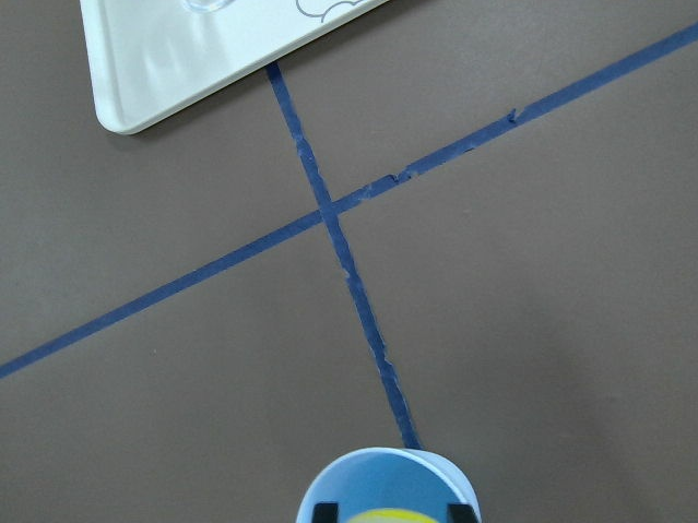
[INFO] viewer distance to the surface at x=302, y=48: 14.7 inches
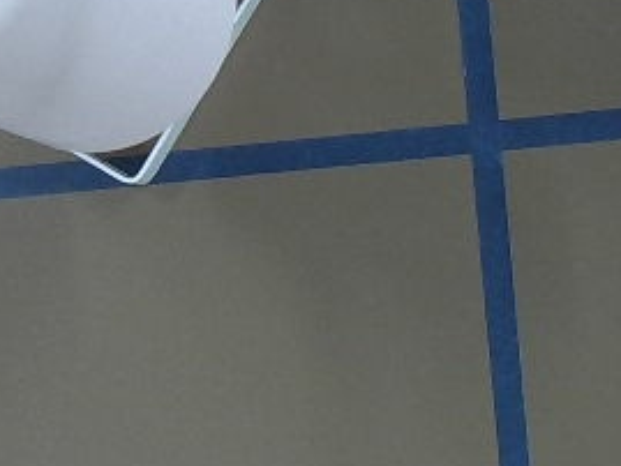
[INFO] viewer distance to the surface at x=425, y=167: 13.8 inches
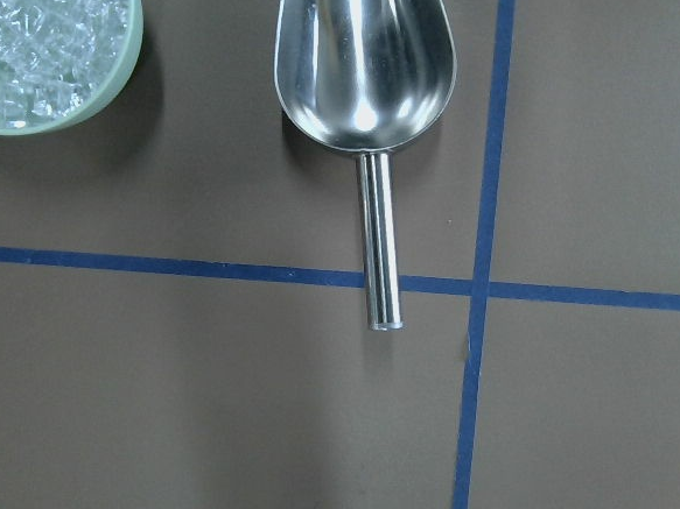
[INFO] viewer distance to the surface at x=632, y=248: 12.8 inches
